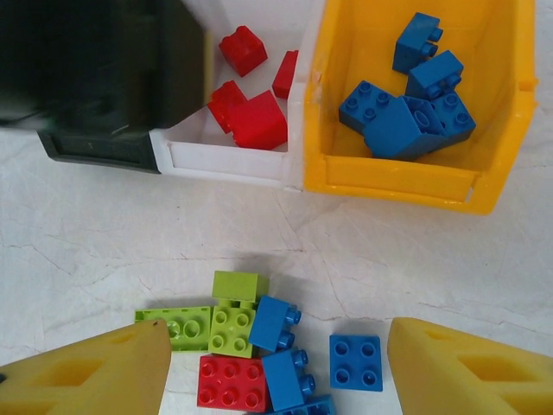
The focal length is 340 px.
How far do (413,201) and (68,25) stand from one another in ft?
0.663

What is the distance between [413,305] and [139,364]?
0.201 metres

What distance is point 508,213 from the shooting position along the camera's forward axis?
0.232 metres

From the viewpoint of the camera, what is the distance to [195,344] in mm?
248

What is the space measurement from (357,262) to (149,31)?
0.194m

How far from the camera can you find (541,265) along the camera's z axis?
0.218 m

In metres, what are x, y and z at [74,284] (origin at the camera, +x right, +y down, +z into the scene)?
(-0.176, 0.067, 0.299)

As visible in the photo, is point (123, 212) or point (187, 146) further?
point (123, 212)

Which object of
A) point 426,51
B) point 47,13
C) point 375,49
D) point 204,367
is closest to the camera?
point 47,13

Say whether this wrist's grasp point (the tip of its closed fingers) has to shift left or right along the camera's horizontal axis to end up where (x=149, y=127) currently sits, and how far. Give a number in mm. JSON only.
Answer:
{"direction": "left", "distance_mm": 51}

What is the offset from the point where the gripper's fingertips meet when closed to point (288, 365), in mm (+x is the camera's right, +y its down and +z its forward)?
(8, 61, 115)

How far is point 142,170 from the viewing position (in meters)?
0.284

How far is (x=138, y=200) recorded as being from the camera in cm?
31.0

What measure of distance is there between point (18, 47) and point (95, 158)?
0.214m

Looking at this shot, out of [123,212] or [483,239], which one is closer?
[483,239]

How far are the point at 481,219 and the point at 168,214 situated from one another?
0.245 metres

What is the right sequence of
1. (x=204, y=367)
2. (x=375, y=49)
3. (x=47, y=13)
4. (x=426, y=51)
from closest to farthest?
(x=47, y=13)
(x=204, y=367)
(x=426, y=51)
(x=375, y=49)

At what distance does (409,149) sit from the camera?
22.3 centimetres

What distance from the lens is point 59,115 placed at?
0.118 metres

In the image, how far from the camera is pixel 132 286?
11.20 inches

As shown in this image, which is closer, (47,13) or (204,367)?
(47,13)

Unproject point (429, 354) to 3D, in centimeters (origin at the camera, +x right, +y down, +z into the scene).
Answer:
(3.3, 3.0, 7.0)

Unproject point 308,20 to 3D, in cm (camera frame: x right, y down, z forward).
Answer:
(2.4, -12.6, 22.6)

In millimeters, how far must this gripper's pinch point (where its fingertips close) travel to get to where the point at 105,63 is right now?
100

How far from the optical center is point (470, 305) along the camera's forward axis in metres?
0.221

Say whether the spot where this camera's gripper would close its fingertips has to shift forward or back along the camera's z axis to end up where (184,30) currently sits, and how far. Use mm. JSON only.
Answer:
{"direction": "forward", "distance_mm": 50}

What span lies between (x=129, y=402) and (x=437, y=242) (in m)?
0.223
